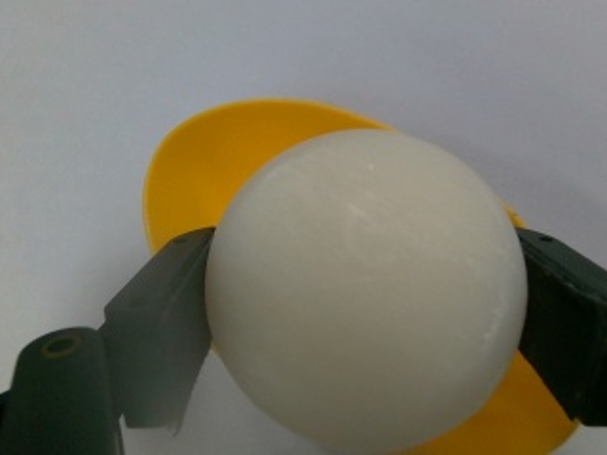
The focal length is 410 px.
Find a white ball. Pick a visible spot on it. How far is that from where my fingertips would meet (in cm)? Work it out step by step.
Where the fingertips would meet: pixel (354, 251), depth: about 11.2 cm
White ball: pixel (365, 279), depth: about 7.3 cm
Ahead = object depth - fingertip depth = 7.3 - 11.2 = -3.9 cm
Right of the fingertips: about -0.1 cm
Down from the fingertips: about 0.3 cm
Total distance = sqrt(ahead^2 + right^2 + down^2) = sqrt((-3.9)^2 + (-0.1)^2 + 0.3^2) = 3.9 cm
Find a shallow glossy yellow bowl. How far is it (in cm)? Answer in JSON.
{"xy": [220, 146], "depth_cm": 12.8}
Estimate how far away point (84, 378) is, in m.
0.06
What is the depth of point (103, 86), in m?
0.20
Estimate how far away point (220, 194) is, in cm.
13.4
